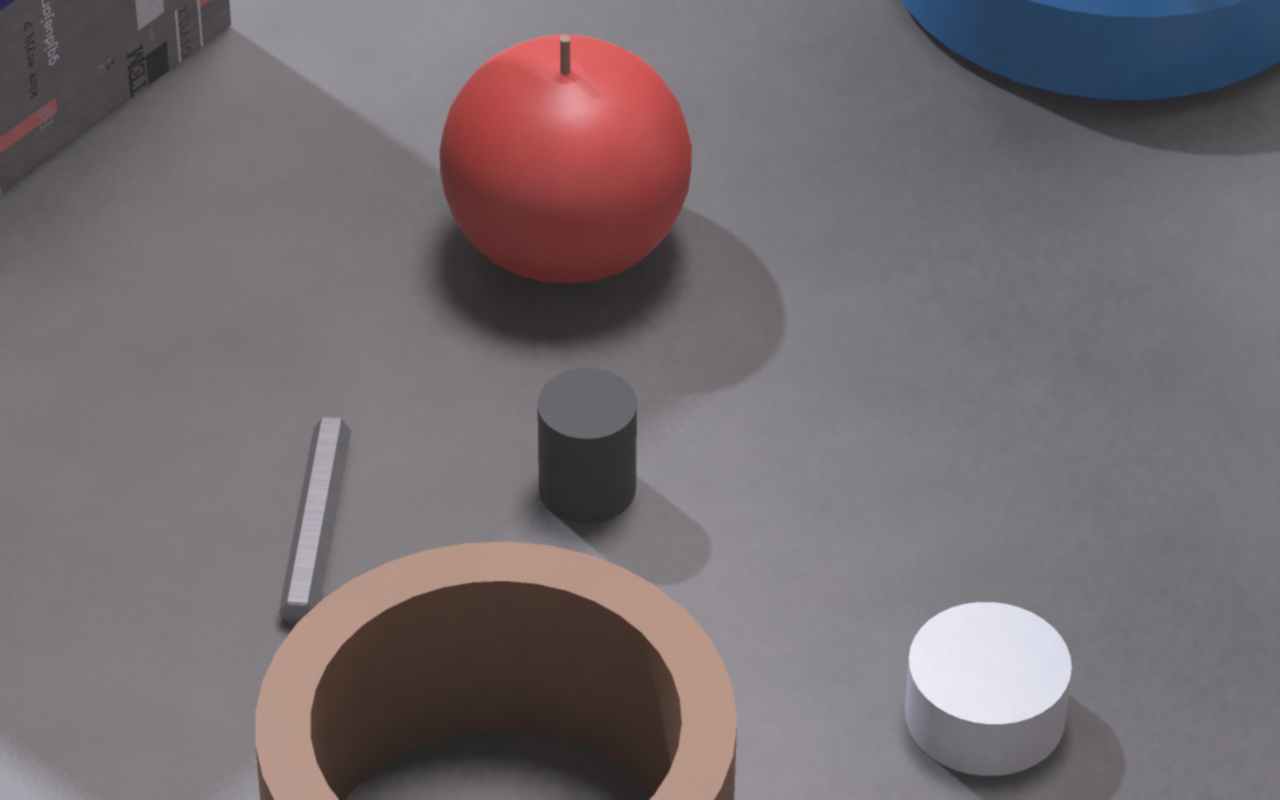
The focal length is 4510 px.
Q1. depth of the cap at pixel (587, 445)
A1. 100.6 cm

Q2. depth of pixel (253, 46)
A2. 114.0 cm

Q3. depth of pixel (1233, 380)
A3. 105.9 cm

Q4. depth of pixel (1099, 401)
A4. 105.3 cm

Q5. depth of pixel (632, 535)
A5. 102.2 cm

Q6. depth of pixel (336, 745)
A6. 95.1 cm

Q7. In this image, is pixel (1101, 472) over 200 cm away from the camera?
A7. nope

